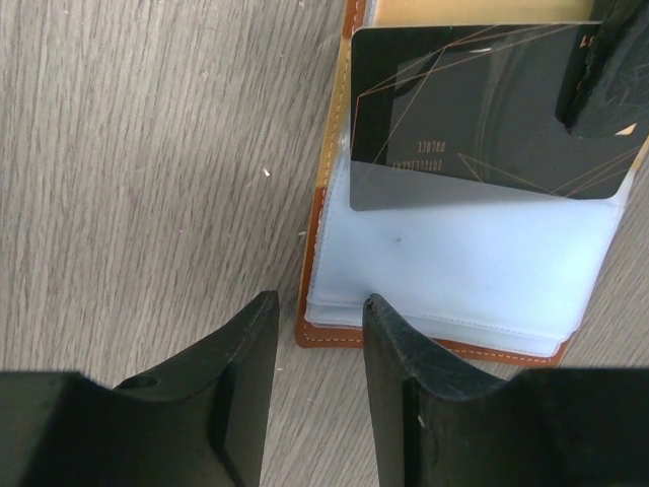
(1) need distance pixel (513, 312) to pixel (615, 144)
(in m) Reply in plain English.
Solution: Straight line: 0.063 metres.
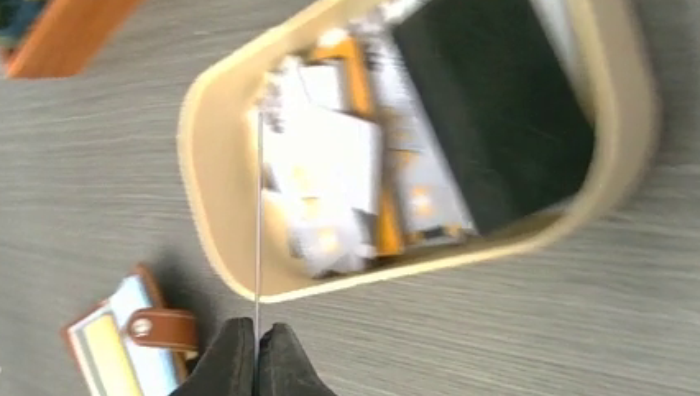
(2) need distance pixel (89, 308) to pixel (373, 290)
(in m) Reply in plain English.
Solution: Straight line: 0.270 metres.
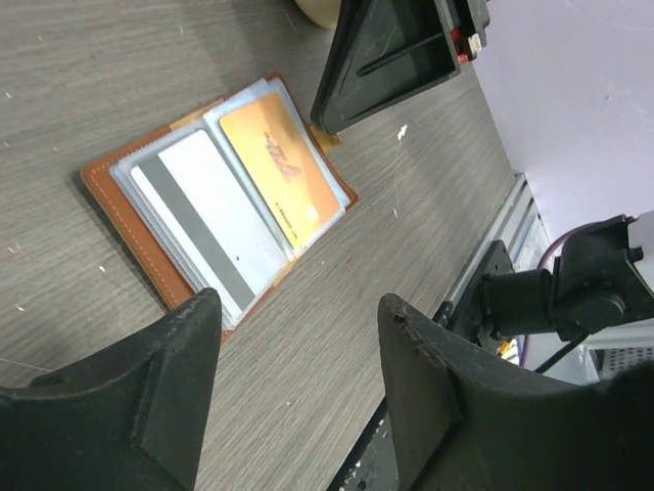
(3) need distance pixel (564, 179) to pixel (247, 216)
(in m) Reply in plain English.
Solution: Straight line: 0.590 metres.
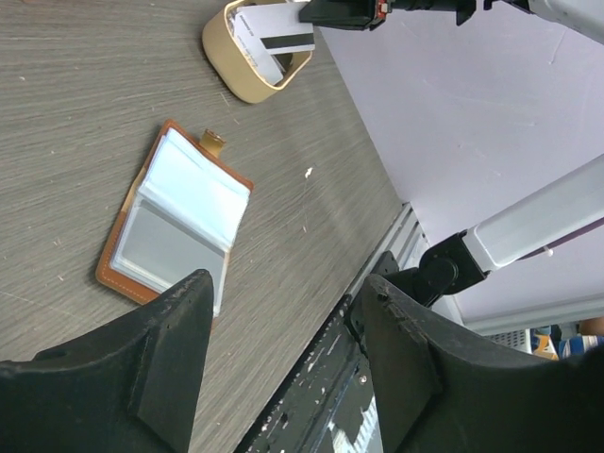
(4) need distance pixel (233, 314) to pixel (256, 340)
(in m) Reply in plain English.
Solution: Straight line: 0.034 metres.
